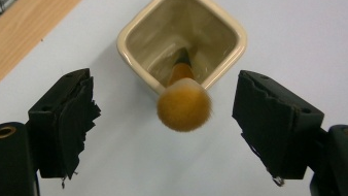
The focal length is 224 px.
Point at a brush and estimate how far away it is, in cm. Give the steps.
Position in the image: (182, 101)
Endpoints: (158, 102), (198, 84)
Size in the image = √((198 − 158)² + (102 − 84)²) = 44 px
Physical size ≈ 2.3 cm
Depth = focal length × physical size ÷ size in the image = 224 × 2.3 ÷ 44 = 11.7 cm
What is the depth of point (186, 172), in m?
0.25
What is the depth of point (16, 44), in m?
0.33
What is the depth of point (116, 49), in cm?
29.2
